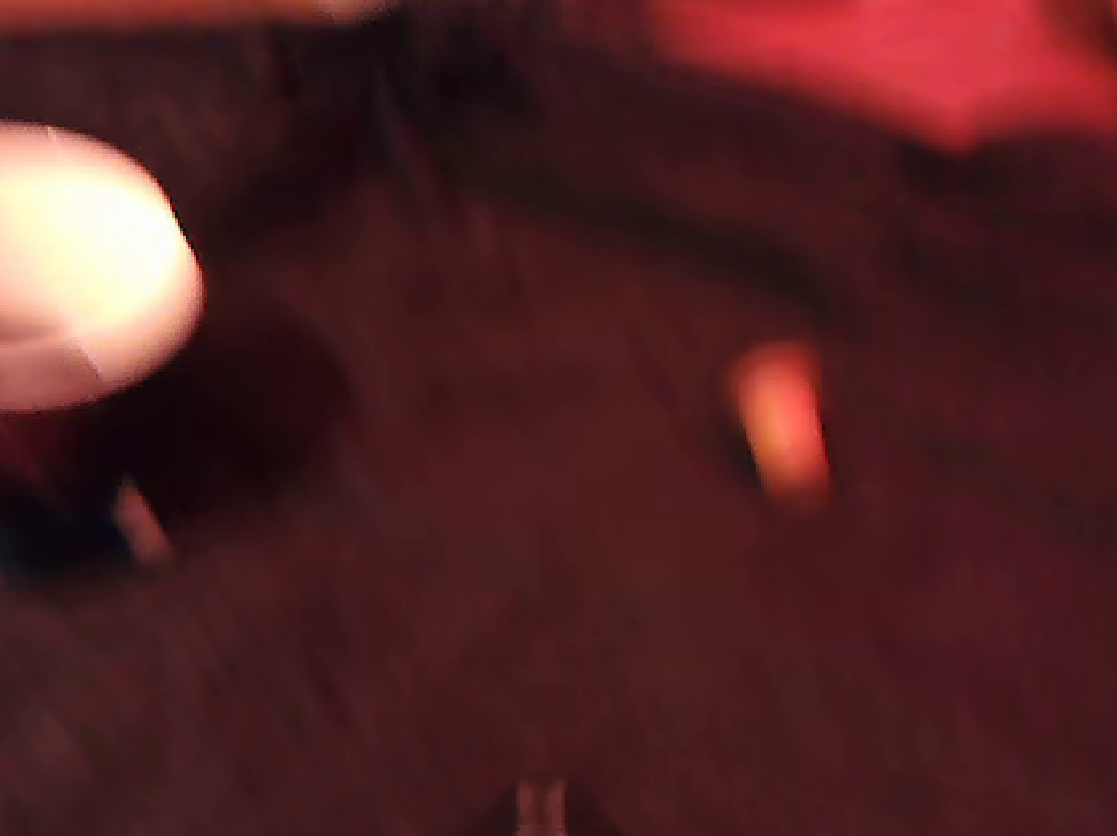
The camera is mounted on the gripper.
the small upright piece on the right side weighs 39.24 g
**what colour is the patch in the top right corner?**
pinkish red

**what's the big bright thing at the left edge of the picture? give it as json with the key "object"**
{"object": "rounded pale object with seam-like lines, cut off by the edge of the photo"}

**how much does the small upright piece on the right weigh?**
it weighs 39.24 g.

**Please work out how wide the orange capsule at pixel (784, 415) is. Reply in plain English.**
About 28 millimetres, judging by the image.

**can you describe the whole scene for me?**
it's a blurry, dimly lit close-up of a dark reddish-brown surface. a bright rounded object sits at the left edge, a small capsule-like piece is over on the right, and there's a vivid patch in the top right corner. a bit of what looks like the gripper pokes in at the bottom.

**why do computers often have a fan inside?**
the fan moves air over the hot parts so they don't overheat.

